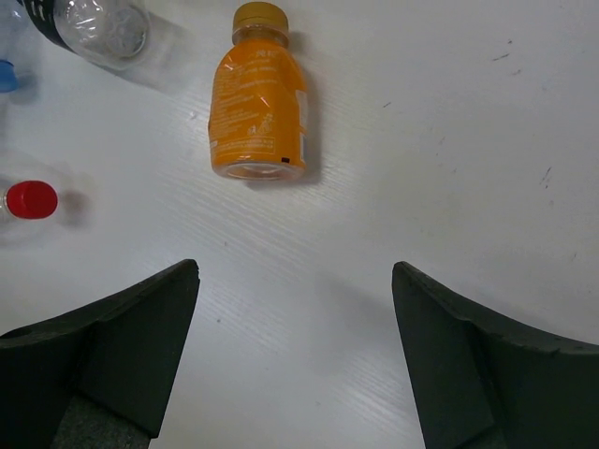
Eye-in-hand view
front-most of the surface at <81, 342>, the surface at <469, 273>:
The surface at <81, 342>
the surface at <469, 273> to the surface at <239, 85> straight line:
19.9 cm
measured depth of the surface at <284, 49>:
24.8 cm
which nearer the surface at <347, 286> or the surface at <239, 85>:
The surface at <239, 85>
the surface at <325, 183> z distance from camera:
27.4 cm
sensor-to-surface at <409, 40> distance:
25.9 cm
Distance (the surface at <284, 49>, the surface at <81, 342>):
22.6 cm
